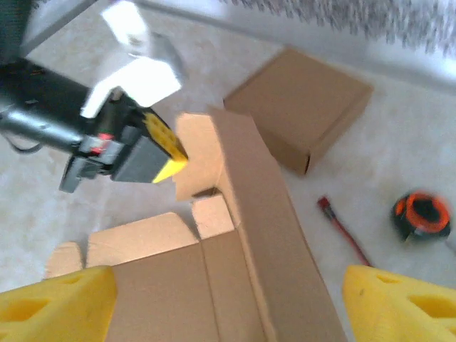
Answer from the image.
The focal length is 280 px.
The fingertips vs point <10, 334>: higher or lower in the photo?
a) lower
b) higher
b
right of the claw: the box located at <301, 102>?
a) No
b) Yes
b
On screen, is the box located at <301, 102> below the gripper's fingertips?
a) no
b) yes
a
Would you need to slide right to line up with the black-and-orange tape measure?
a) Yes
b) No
a
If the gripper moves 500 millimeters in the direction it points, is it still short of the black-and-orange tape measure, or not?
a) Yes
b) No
b
